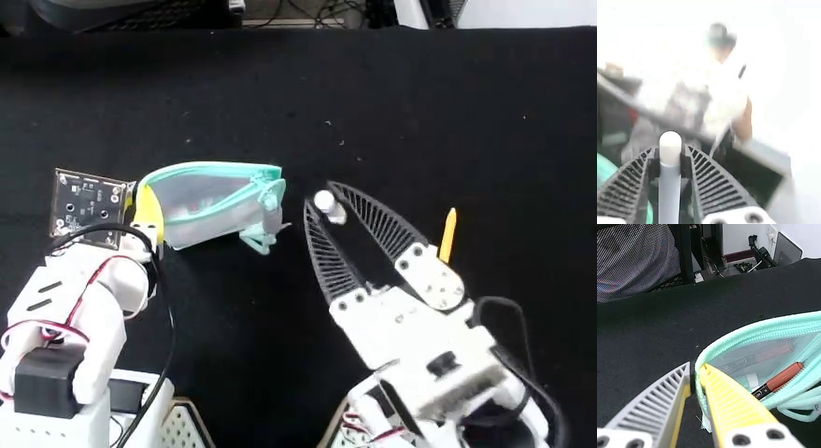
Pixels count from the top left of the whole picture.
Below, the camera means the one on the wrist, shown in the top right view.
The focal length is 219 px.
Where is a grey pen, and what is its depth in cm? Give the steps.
Position in the image: (669, 184)
Opposite edges: (658, 182), (680, 182)
Size in pixels = 680 - 658 = 22 px
Real size ≈ 1.4 cm
Depth = focal length · real size / size in pixels = 219 · 1.4 / 22 = 13.9 cm
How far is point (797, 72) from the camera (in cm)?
137.6
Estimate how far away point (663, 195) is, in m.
0.14
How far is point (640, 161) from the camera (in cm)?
11.5
